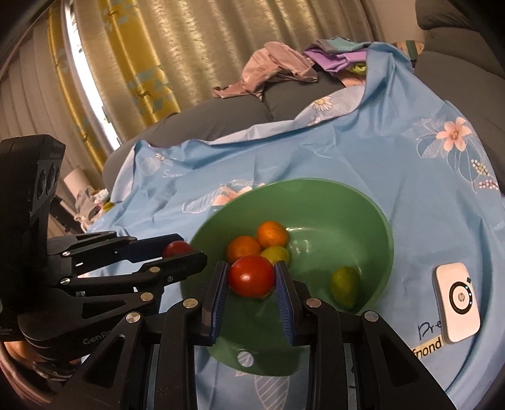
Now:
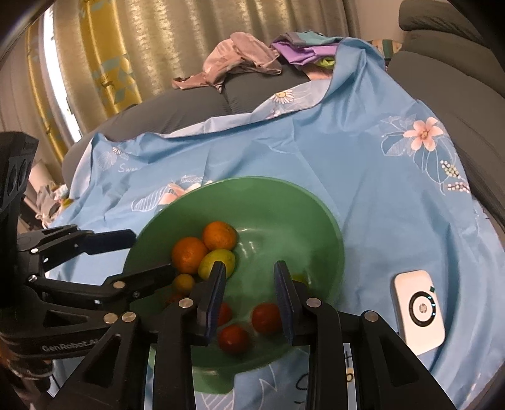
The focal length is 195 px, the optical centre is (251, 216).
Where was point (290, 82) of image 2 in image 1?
[327, 89]
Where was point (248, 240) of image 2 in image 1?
[304, 237]
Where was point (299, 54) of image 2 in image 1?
[332, 61]
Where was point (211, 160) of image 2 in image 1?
[259, 165]
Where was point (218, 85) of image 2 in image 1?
[259, 94]
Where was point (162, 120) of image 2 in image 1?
[206, 128]
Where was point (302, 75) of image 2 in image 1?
[337, 82]
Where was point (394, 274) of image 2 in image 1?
[435, 266]
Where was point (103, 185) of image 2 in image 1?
[148, 190]
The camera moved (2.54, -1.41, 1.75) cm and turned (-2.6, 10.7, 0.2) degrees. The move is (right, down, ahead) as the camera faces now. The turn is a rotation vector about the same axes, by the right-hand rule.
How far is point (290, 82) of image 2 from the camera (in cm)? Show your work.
In image 1: (327, 89)
Lens distortion: too large to triangulate
Depth ≈ 48.8 cm
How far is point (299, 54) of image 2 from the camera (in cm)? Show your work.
In image 1: (332, 61)
Lens distortion: too large to triangulate
Depth ≈ 41.7 cm
